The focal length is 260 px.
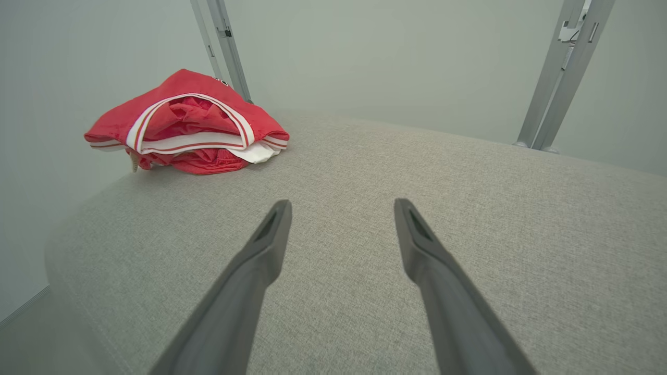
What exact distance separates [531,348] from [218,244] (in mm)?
285

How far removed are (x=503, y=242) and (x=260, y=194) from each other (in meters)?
0.270

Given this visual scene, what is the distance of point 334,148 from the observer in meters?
0.405

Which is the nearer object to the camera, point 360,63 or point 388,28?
point 388,28

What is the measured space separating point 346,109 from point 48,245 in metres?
0.758

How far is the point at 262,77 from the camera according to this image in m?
0.983

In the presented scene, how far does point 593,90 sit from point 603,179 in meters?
0.343

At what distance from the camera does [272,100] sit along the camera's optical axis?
1024mm

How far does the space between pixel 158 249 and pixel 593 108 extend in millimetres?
819

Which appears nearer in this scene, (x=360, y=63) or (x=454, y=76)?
(x=454, y=76)

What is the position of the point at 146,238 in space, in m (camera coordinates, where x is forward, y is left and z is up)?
(0.302, 0.222, -0.062)

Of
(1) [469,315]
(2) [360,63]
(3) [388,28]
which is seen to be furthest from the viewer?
(2) [360,63]

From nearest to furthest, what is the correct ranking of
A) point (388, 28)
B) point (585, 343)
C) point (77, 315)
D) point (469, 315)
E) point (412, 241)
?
point (469, 315) < point (412, 241) < point (585, 343) < point (77, 315) < point (388, 28)

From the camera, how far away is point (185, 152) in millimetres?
382

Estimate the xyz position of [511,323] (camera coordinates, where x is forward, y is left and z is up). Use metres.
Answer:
(0.182, -0.129, -0.100)

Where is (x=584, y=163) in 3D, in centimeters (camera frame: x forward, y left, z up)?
(34.5, -35.0, 3.2)

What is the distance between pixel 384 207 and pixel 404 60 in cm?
54.3

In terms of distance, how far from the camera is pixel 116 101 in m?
0.664

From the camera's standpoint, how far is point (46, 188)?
0.569 metres

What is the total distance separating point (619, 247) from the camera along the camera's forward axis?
0.716 feet

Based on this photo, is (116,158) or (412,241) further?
(116,158)

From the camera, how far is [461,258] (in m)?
0.227

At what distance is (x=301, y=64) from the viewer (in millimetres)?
856
